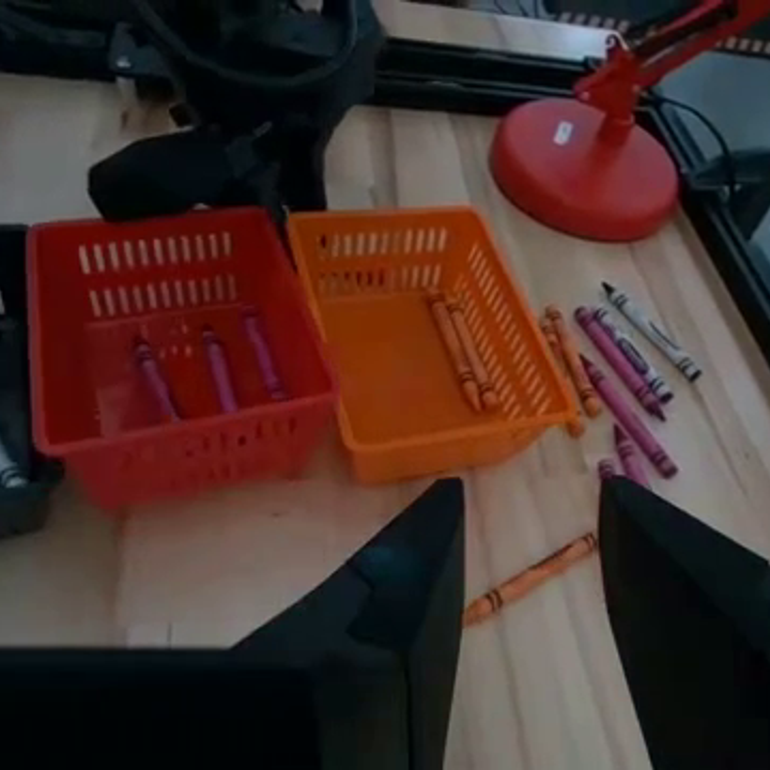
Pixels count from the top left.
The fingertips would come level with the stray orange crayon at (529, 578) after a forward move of 18.2 centimeters.
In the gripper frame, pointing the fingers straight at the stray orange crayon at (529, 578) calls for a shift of 1.8 centimeters to the right and 14.5 centimeters down.
